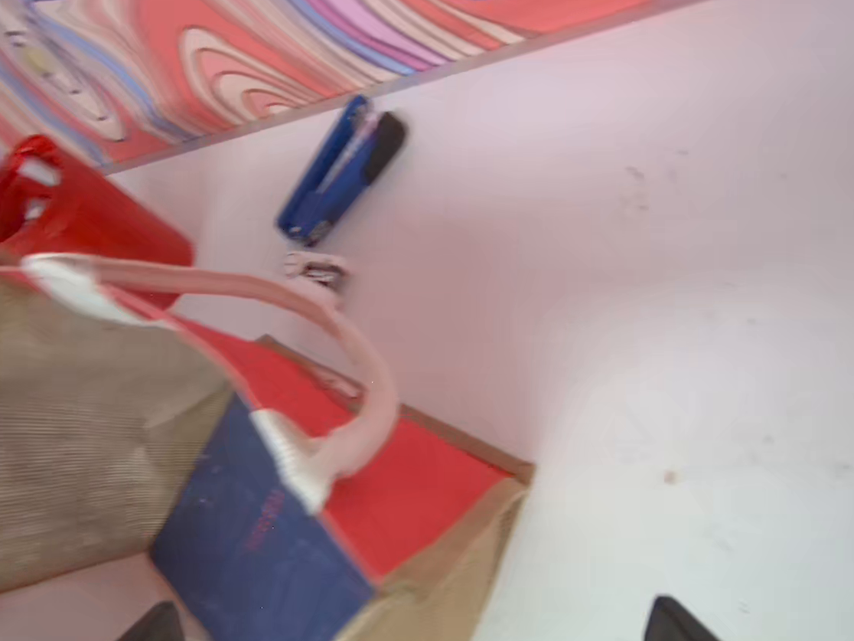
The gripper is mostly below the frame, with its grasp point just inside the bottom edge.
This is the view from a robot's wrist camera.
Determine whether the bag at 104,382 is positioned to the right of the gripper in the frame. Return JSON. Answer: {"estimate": false}
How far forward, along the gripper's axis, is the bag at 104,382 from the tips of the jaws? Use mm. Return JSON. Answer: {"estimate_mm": 199}
